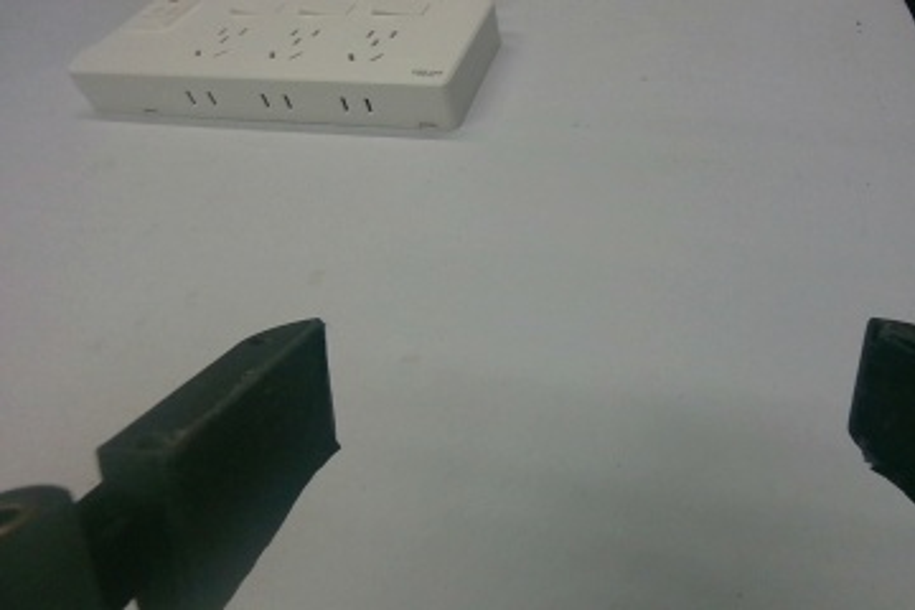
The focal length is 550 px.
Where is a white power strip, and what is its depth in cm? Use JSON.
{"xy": [354, 62], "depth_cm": 26.6}
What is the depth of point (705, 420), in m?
0.165
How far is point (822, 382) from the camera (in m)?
0.170
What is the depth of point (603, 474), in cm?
15.8
